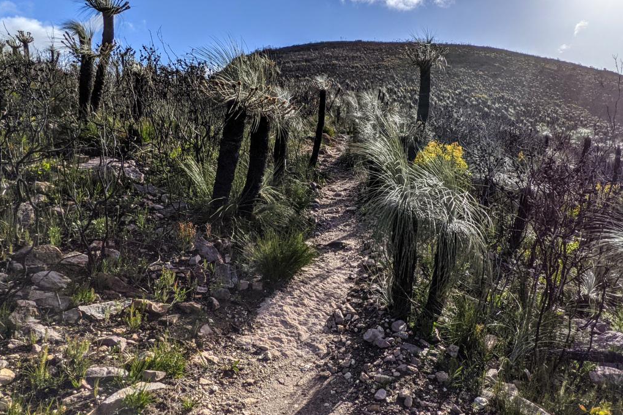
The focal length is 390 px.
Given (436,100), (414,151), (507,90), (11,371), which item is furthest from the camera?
(507,90)

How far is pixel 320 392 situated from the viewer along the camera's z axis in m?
3.26

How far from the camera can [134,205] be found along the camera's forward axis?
522 centimetres

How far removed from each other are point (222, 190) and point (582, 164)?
4.65 metres

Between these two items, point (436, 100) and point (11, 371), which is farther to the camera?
point (436, 100)

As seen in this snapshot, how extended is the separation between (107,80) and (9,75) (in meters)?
2.77

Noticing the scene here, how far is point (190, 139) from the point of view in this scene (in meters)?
7.23

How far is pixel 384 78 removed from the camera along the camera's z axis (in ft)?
115

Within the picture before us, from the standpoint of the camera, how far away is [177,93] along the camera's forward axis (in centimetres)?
775

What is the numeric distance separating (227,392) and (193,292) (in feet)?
4.30

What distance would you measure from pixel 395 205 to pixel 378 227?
27 centimetres

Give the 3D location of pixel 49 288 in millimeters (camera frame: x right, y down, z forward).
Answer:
(-2327, 718, 3489)

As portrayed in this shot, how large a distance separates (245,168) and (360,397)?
4572 mm

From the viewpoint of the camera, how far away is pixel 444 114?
17734 millimetres

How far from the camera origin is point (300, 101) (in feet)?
39.2

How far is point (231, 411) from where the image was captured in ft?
9.64

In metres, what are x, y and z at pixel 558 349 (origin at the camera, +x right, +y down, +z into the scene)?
(2.44, 1.41, 3.83)

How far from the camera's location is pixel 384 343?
12.1 ft

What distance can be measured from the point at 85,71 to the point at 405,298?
24.1ft

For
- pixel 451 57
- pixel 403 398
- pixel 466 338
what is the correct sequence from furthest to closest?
pixel 451 57 > pixel 466 338 > pixel 403 398

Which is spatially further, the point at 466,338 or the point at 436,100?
the point at 436,100

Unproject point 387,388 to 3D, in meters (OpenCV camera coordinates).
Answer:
(0.63, 1.51, 3.23)

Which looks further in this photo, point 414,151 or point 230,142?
point 414,151
